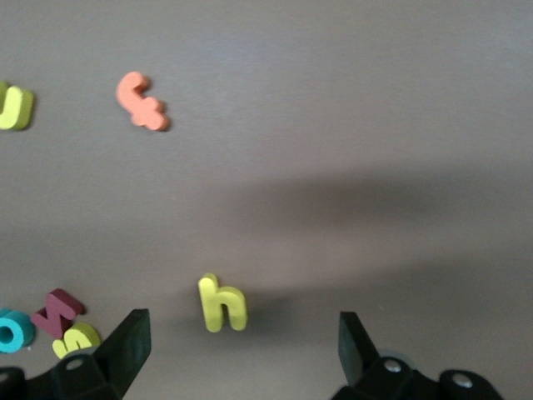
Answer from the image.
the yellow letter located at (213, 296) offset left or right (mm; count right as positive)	-20
